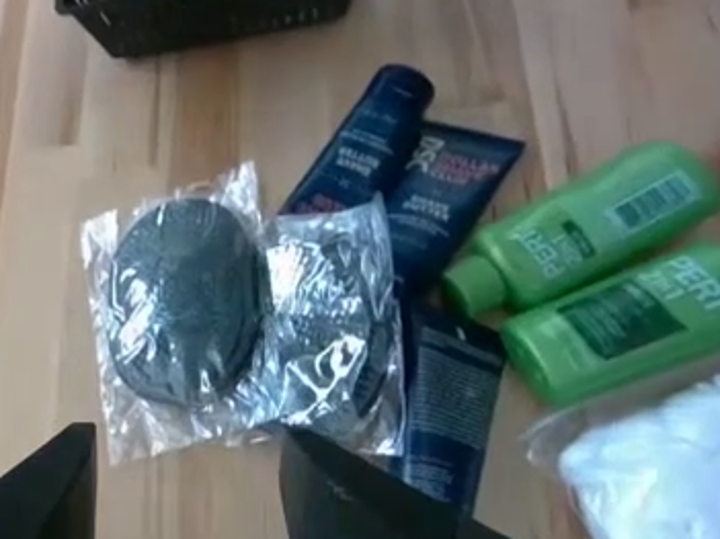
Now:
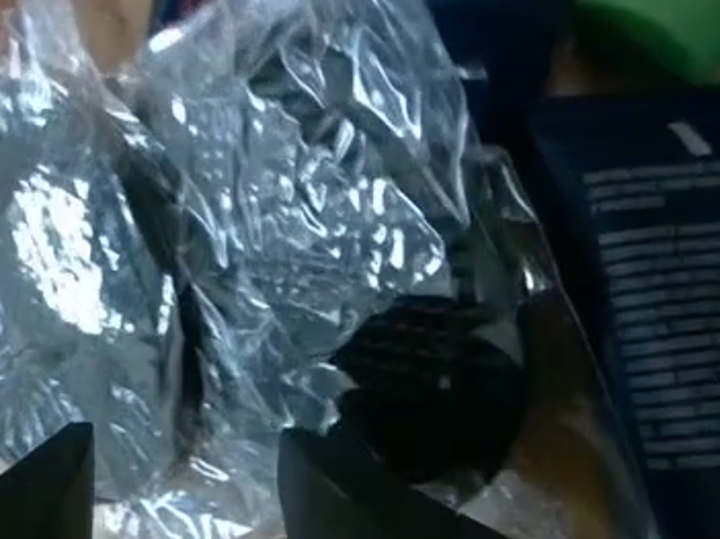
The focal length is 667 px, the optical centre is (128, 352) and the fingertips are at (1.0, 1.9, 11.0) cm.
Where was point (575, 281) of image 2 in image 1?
[406, 364]
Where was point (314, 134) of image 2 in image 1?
[339, 275]
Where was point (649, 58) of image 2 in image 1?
[458, 303]
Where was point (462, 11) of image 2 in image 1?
[406, 259]
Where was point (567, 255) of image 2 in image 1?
[406, 351]
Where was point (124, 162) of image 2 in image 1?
[253, 255]
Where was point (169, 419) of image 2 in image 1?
[229, 368]
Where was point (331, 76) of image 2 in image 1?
[351, 258]
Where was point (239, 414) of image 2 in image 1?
[262, 375]
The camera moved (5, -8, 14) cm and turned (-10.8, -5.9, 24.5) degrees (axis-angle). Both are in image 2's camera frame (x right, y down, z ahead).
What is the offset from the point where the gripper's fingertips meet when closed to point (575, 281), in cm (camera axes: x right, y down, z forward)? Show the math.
Match in image 1: (406, 364)
Lens distortion: small
With the camera's turn undone = (406, 364) rotated by (10.8, 5.9, -24.5) degrees = (449, 96)
Shift in y = 96 - 281 = -185 px
Pixels from centre = 96 - 352 = -256 px
Depth = (focal length * move down - pixels from centre * move ahead) / shift = (667 * (-8) - (-256) * 14) / (-185) = (-5336 - (-3584)) / (-185) = -1752 / (-185) = 9.5 cm
Right of the camera = (x - centre x) * depth / focal length = (575 - 128) * 9.5 / 667 = 6.4 cm
Down from the camera = (y - centre y) * depth / focal length = (281 - 352) * 9.5 / 667 = -1.0 cm
Offset = (right, down, depth) - fingertips = (6.4, -1.0, 9.5) - (1.0, 1.9, 11.0) = (5.4, -2.9, -1.5) cm
Is that point where the fingertips would close? no
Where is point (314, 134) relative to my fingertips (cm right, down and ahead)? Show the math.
Match in image 1: (339, 275)
Lens distortion: small
With the camera's turn undone = (339, 275) rotated by (10.8, 5.9, -24.5) degrees = (345, 36)
Shift in y = 36 - 134 = -98 px
Pixels from centre = 36 - 352 = -316 px
Depth = (focal length * move down - pixels from centre * move ahead) / shift = (667 * (-8) - (-316) * 14) / (-98) = (-5336 - (-4424)) / (-98) = -912 / (-98) = 9.3 cm
Right of the camera = (x - centre x) * depth / focal length = (314 - 128) * 9.3 / 667 = 2.6 cm
Down from the camera = (y - centre y) * depth / focal length = (134 - 352) * 9.3 / 667 = -3.0 cm
Offset = (right, down, depth) - fingertips = (2.6, -3.0, 9.3) - (1.0, 1.9, 11.0) = (1.6, -4.9, -1.7) cm
Is that point where the fingertips would close? no
